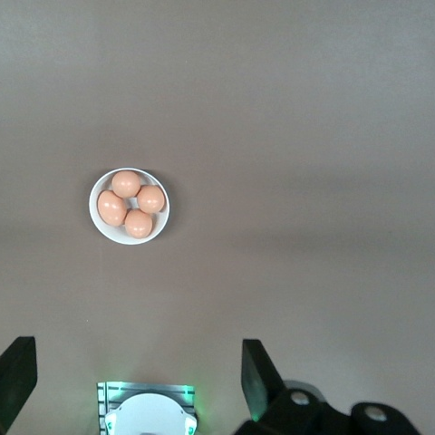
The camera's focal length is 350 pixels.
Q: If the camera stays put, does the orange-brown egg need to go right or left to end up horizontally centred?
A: right
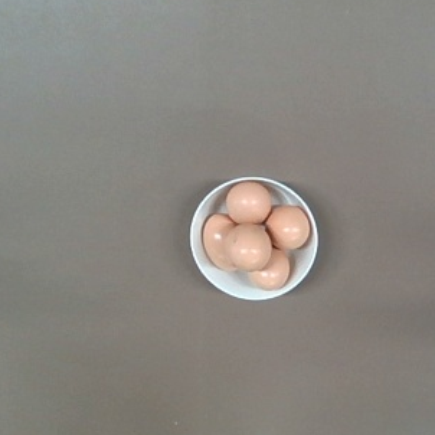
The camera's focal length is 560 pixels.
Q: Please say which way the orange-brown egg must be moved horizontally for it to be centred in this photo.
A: left
